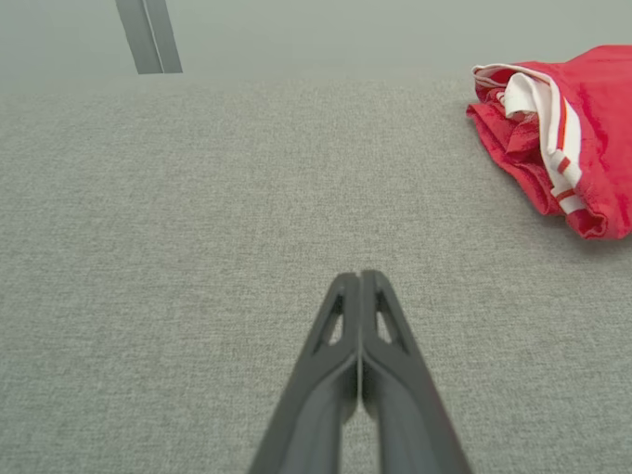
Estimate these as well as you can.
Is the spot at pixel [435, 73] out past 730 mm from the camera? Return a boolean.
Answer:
False
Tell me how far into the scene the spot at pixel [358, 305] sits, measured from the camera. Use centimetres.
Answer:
8.9 cm.
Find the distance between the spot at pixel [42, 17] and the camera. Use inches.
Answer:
28.8 in.
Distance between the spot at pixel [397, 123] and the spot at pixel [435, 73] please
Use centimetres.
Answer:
12.2 cm.
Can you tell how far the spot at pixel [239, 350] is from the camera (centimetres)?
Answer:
18.9 cm.
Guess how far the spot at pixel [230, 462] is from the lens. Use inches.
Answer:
6.2 in.
